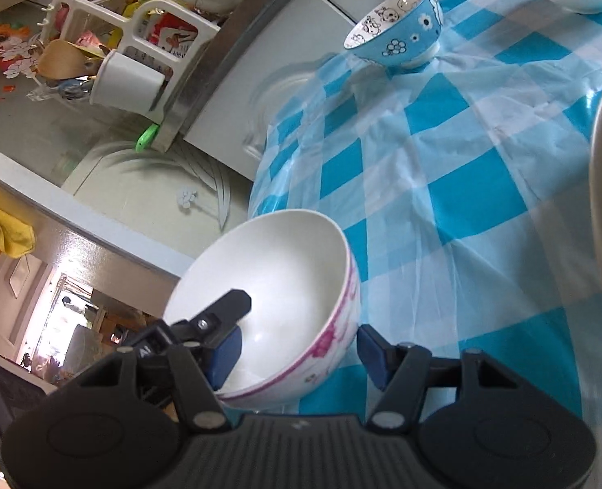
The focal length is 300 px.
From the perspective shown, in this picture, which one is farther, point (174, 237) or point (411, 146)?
point (174, 237)

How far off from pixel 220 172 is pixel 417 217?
55.9 cm

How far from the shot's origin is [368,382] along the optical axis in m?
0.145

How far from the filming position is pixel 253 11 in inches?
13.32

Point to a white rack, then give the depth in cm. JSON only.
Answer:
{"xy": [138, 55], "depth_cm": 39.7}

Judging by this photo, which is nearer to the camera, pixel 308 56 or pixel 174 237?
pixel 308 56

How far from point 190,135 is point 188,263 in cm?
24.6

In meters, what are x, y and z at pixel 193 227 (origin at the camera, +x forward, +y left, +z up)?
(0.580, 0.214, 0.035)

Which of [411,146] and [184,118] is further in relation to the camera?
[184,118]

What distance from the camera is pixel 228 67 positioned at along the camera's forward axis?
425 mm

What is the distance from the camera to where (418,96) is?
22.3 centimetres

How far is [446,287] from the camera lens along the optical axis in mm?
137

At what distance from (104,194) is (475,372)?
0.590 metres

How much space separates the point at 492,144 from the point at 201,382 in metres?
0.183

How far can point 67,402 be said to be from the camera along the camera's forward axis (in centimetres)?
4.8

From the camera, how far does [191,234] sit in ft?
1.875

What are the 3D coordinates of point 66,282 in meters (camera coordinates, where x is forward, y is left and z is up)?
(3.377, 3.360, -0.499)

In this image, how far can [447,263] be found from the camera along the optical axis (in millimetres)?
142
